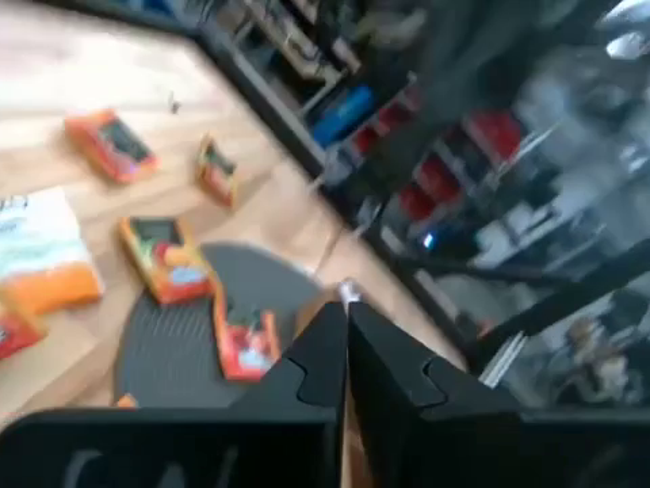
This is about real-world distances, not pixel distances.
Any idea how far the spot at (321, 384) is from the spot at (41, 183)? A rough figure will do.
Around 29 centimeters

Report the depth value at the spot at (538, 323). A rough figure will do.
Around 75 centimeters

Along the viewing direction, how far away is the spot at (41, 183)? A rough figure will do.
Around 28 centimeters

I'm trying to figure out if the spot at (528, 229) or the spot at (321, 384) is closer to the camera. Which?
The spot at (321, 384)

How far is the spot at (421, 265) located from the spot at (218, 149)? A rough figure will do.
Around 41 centimeters

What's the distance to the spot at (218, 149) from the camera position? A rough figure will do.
Around 53 centimeters

